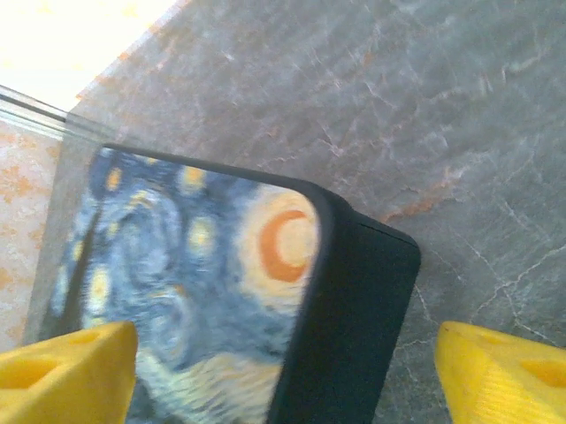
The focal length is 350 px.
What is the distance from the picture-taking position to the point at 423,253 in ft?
0.47

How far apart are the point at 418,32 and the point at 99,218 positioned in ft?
0.61

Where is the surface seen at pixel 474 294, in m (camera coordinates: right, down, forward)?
(0.071, 0.032, 0.129)

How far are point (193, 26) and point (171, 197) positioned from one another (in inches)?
10.09

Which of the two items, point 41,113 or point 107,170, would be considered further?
point 41,113

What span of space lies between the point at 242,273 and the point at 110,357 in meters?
0.04

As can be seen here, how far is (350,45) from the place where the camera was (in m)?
0.20

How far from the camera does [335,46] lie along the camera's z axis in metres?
0.20

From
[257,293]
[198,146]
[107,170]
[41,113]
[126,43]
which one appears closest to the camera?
[257,293]

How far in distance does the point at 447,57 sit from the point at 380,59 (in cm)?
3.5

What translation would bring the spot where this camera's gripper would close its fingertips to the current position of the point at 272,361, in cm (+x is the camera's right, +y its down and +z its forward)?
(-0.4, 0.5, -0.3)

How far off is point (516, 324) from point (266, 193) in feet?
0.32

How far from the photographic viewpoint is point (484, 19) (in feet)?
0.49

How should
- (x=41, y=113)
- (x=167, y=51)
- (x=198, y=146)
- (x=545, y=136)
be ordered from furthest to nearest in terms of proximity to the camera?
(x=41, y=113) > (x=167, y=51) > (x=198, y=146) > (x=545, y=136)

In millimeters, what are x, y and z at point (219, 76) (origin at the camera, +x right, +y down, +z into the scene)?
(-53, -106, 274)

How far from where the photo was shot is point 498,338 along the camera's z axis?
79 millimetres

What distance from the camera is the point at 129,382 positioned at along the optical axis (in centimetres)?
8.8

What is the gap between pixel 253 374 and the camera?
93 millimetres

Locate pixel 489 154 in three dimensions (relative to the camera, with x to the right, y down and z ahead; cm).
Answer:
(8.1, -2.2, 13.7)

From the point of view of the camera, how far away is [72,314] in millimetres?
172

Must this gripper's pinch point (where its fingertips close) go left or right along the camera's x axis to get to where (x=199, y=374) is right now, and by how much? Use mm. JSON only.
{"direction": "left", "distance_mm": 27}

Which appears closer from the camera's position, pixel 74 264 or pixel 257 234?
pixel 257 234

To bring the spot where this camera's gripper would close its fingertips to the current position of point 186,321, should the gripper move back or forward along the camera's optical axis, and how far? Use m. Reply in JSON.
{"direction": "forward", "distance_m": 0.021}

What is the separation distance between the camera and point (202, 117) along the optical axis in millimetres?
277

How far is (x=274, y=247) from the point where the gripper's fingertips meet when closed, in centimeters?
2.5

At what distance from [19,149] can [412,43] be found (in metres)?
0.61

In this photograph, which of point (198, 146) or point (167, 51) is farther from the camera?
point (167, 51)
